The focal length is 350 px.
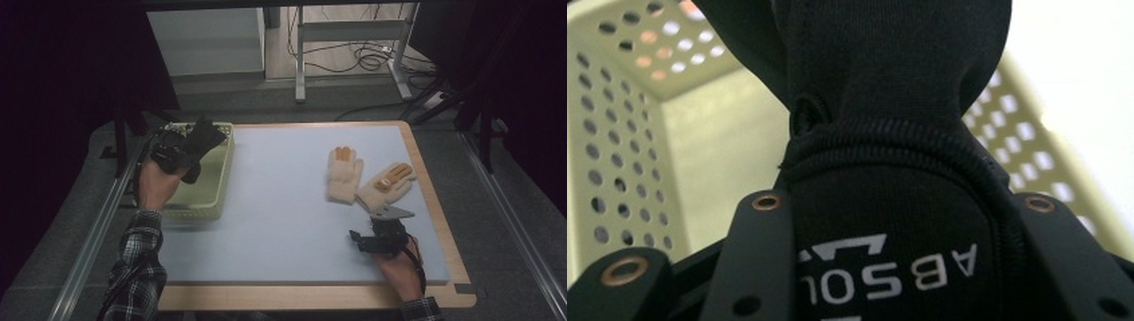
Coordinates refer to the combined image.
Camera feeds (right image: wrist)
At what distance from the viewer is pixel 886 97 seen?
0.077m

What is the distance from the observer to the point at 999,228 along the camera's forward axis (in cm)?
7.0

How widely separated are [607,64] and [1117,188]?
1.082ft

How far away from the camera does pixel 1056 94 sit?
0.230 metres

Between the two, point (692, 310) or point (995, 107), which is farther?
point (995, 107)

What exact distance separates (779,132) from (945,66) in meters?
0.177

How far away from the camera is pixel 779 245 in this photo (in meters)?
0.065

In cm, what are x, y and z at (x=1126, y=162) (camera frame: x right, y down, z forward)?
(17.1, 0.1, 21.0)

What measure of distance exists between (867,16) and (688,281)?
0.227 ft

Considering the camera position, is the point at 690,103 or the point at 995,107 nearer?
the point at 995,107

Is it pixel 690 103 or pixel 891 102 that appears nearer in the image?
pixel 891 102

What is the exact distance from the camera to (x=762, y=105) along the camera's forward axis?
0.827 ft

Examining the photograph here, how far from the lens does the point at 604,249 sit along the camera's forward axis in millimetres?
166

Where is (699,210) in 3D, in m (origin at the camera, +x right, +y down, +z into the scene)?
(-0.098, 0.033, 0.231)

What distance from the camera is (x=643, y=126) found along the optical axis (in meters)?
0.237

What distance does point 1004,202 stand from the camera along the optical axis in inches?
2.84

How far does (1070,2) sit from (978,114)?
14.6cm

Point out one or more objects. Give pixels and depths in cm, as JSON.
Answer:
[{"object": "basket", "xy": [616, 110], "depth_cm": 21.9}, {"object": "black glove", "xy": [897, 110], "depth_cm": 7.5}]
